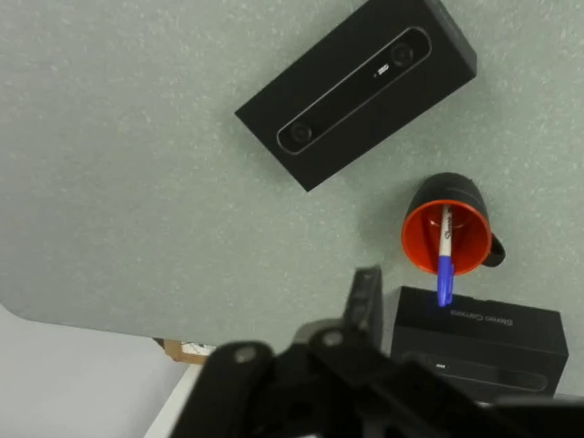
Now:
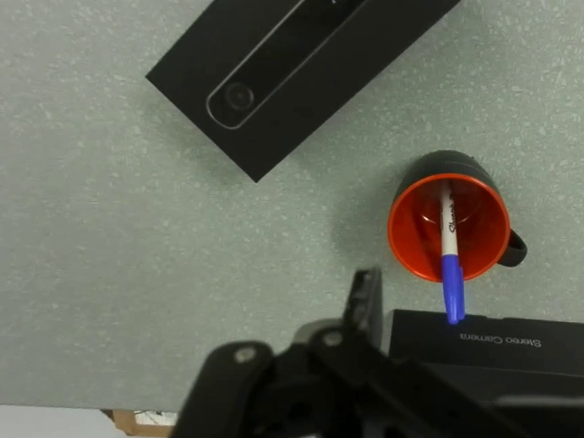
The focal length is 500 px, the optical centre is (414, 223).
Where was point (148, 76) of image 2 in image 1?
[236, 111]
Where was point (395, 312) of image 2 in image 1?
[402, 288]
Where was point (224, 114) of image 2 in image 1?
[288, 144]
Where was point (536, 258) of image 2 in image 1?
[515, 258]
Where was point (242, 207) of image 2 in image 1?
[290, 199]
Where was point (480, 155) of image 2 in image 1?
[477, 178]
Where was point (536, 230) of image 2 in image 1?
[517, 237]
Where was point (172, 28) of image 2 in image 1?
[250, 66]
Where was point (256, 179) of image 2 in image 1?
[307, 190]
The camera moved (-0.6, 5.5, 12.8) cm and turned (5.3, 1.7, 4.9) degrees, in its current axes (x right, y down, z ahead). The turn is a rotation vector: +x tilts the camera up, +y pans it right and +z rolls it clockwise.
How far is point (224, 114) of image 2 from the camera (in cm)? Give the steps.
In image 1: (288, 144)
Lens distortion: small
With the camera's turn undone = (288, 144) rotated by (-5.3, -1.7, -4.9) degrees = (269, 202)
Disparity in y = 202 - 114 = 88 px
Pixels from centre = 202 - 223 = -21 px
Depth = (focal length · move down - pixels from centre · move ahead) / disparity = (500 · 5.5 - (-21) · 12.8) / 88 = (2750 - (-268.8)) / 88 = 3018.8 / 88 = 34.3 cm
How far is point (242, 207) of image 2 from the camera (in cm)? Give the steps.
In image 1: (290, 199)
Lens distortion: small
With the camera's turn undone = (290, 199) rotated by (-5.3, -1.7, -4.9) degrees = (274, 257)
Disparity in y = 257 - 207 = 50 px
Pixels from centre = 257 - 223 = 34 px
Depth = (focal length · move down - pixels from centre · move ahead) / disparity = (500 · 5.5 - 34 · 12.8) / 50 = (2750 - 435.2) / 50 = 2314.8 / 50 = 46.3 cm
